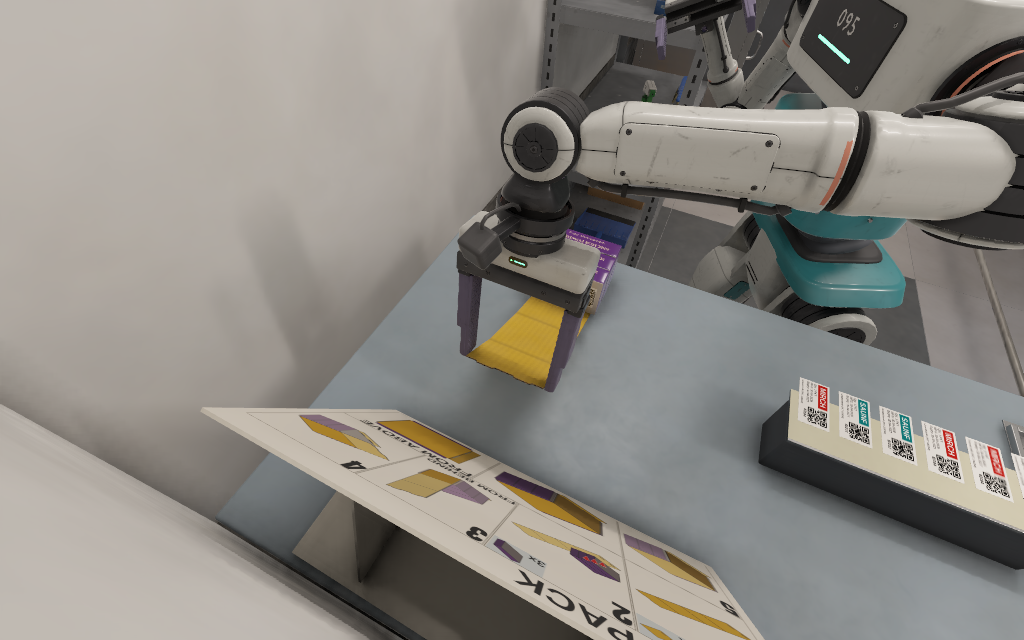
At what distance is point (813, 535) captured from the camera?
1.686ft

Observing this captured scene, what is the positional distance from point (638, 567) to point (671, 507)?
0.590ft

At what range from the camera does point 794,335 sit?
704 millimetres

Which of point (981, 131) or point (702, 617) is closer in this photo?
point (981, 131)

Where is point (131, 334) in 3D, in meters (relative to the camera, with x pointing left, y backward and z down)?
(0.430, -0.495, 0.016)

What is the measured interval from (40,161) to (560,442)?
0.588 meters

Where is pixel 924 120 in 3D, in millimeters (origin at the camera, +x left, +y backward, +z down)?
(-248, -263, -120)

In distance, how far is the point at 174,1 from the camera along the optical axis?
421 millimetres

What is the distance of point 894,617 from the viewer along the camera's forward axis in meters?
0.465

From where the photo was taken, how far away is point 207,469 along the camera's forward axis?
670 mm

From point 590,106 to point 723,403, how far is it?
1559 mm

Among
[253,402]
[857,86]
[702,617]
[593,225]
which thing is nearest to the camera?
[702,617]

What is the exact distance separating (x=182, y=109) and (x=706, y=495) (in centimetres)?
73.5

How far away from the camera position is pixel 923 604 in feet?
1.555

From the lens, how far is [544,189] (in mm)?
348

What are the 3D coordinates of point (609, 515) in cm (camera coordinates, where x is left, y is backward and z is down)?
(-11.6, -51.9, 23.2)

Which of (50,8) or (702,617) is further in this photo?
(50,8)

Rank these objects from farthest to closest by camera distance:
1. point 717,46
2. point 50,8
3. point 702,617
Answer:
point 717,46
point 50,8
point 702,617

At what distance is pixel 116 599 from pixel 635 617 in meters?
0.278

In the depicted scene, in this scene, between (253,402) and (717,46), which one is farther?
(717,46)

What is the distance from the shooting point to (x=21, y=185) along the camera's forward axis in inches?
14.52

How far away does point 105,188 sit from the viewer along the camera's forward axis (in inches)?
16.67

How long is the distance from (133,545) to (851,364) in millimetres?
833
